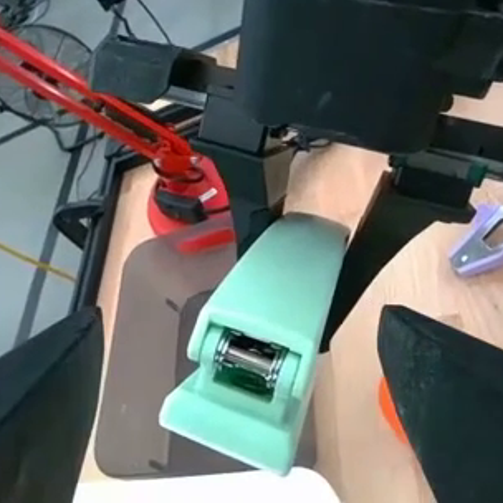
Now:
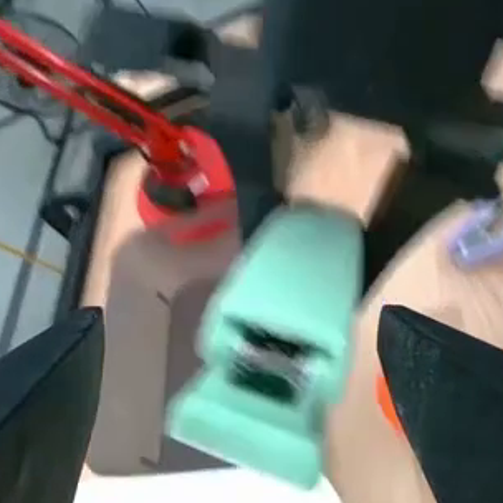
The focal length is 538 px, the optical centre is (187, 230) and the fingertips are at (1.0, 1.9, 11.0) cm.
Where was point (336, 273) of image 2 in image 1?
[318, 281]
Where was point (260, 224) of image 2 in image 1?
[258, 235]
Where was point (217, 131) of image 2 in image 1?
[211, 154]
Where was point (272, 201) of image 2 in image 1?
[269, 214]
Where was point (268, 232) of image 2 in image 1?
[261, 247]
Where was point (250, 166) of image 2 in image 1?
[244, 184]
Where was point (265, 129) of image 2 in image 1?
[258, 151]
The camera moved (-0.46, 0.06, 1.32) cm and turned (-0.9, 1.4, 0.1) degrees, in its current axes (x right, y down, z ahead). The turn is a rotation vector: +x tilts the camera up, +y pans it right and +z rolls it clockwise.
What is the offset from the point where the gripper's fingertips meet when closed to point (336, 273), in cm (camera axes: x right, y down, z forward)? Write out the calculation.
Match in image 1: (318, 281)
Lens distortion: small
Corrected for the turn = (318, 281) rotated by (0.9, -1.4, -0.1) degrees = (304, 272)
Disparity in x = 304 - 336 = -32 px
Pixels from centre = 304 - 187 = 117 px
Depth = (focal length · move right - pixels from centre · move ahead) / disparity = (538 · (-0.46) - 117 · 1.32) / (-32) = (-247.48 - 154.44) / (-32) = -401.92 / (-32) = 12.6 cm
Right of the camera = (x - centre x) · depth / focal length = (336 - 187) · 12.6 / 538 = 3.5 cm
Down from the camera = (y - centre y) · depth / focal length = (273 - 230) · 12.6 / 538 = 1.0 cm
From the fingertips = (right, down, depth) - fingertips = (3.5, 1.0, 12.6) - (1.0, 1.9, 11.0) = (2.5, -0.9, 1.6) cm
Between the fingers? no
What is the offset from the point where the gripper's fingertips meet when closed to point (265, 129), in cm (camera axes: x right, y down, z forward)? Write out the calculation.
Match in image 1: (258, 151)
Lens distortion: small
Corrected for the turn = (258, 151) rotated by (0.9, -1.4, -0.1) degrees = (245, 142)
Disparity in x = 245 - 265 = -20 px
Pixels from centre = 245 - 187 = 58 px
Depth = (focal length · move right - pixels from centre · move ahead) / disparity = (538 · (-0.46) - 58 · 1.32) / (-20) = (-247.48 - 76.56) / (-20) = -324.04 / (-20) = 16.2 cm
Right of the camera = (x - centre x) · depth / focal length = (265 - 187) · 16.2 / 538 = 2.3 cm
Down from the camera = (y - centre y) · depth / focal length = (129 - 230) · 16.2 / 538 = -3.0 cm
From the fingertips = (right, down, depth) - fingertips = (2.3, -3.0, 16.2) - (1.0, 1.9, 11.0) = (1.3, -4.9, 5.2) cm
Between the fingers? no
